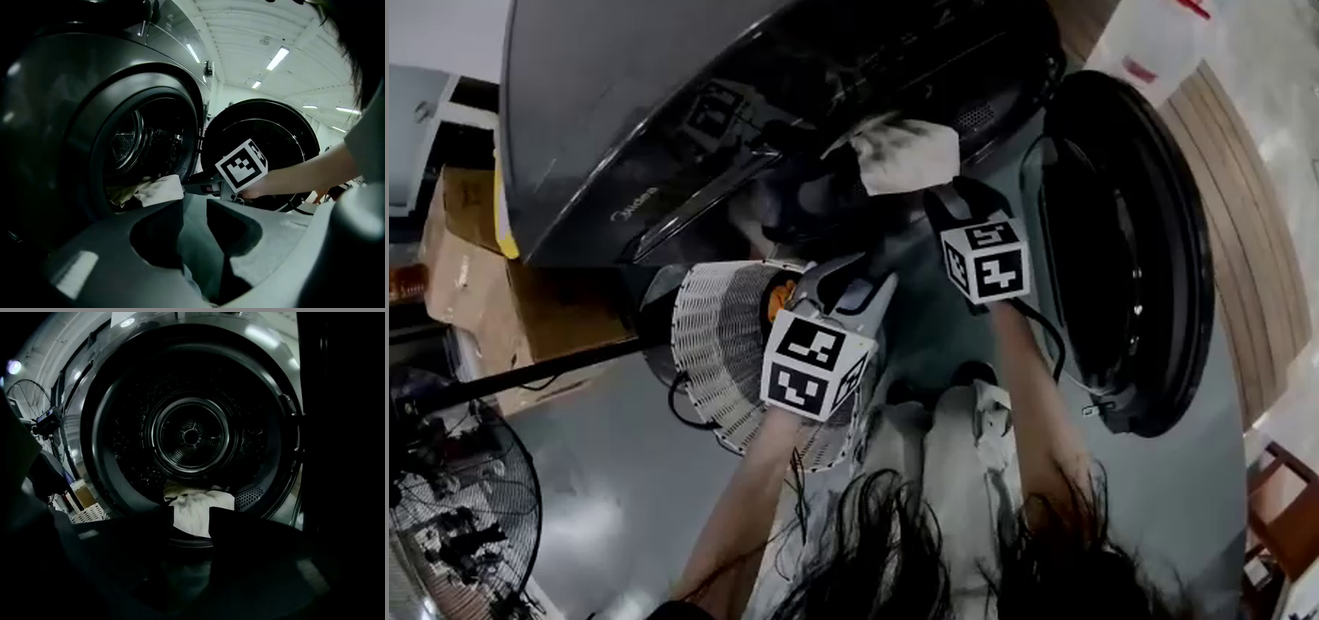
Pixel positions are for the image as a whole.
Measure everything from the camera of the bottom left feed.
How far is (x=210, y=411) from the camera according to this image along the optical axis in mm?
507

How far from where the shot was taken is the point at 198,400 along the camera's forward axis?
47.9 centimetres

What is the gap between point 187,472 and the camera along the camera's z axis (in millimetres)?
608

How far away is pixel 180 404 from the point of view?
19.55 inches

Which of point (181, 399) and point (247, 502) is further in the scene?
point (181, 399)

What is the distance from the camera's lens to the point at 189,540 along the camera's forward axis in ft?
0.664

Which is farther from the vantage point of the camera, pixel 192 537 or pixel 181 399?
pixel 181 399

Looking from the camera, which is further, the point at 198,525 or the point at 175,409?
the point at 175,409

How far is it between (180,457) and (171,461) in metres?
0.064

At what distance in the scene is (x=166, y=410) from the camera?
1.654 ft

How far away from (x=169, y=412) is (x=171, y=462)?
0.326 metres

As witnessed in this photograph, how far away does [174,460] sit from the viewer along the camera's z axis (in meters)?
0.612

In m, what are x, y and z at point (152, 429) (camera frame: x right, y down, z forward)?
(-0.241, -0.219, 0.530)

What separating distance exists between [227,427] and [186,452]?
306 millimetres

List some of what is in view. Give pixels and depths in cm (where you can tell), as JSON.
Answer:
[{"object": "white cloth", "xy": [196, 511]}, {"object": "drum", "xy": [191, 435], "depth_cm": 56.7}]

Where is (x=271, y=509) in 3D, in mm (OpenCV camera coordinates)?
(188, 105, 159)

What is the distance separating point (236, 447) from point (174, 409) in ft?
1.478

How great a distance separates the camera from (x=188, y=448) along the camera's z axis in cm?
59.0
